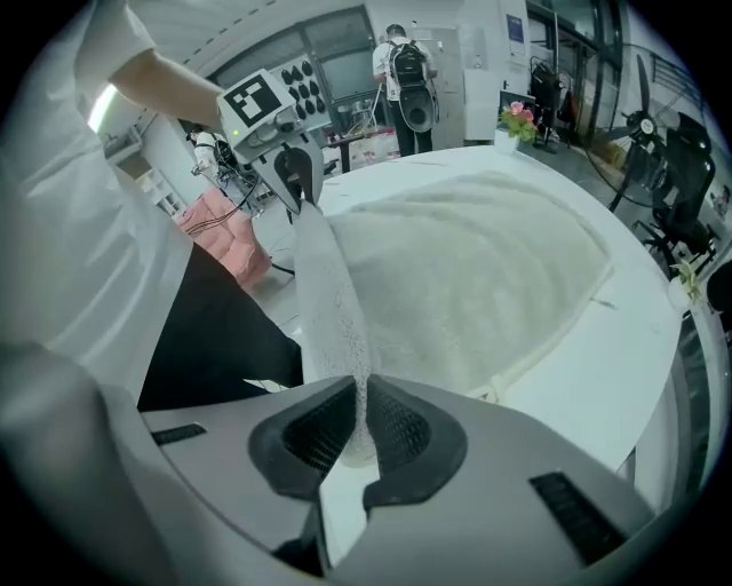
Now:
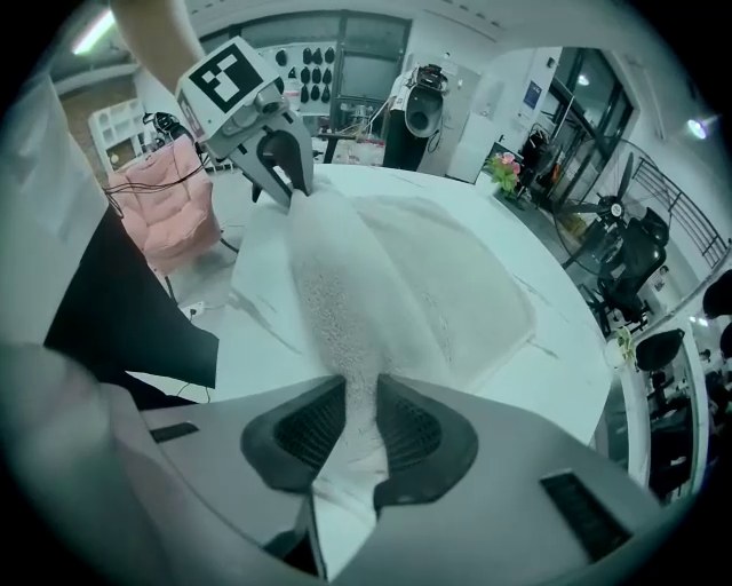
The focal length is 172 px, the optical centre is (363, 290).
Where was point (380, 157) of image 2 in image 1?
[394, 144]
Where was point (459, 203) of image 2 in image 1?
[484, 169]
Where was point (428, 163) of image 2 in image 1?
[443, 134]
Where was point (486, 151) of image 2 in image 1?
[496, 104]
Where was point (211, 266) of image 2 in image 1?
[268, 289]
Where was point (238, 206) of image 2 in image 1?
[280, 231]
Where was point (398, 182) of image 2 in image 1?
[418, 168]
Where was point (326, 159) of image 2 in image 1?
[344, 165]
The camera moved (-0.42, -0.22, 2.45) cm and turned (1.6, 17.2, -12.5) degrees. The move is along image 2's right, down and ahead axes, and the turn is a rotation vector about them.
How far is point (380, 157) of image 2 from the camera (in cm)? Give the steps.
Match in image 1: (394, 144)
Lens distortion: too large to triangulate
Estimated depth: about 208.2 cm
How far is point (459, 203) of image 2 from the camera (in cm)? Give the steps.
Match in image 1: (484, 169)
Lens distortion: too large to triangulate
Estimated depth: about 36.3 cm
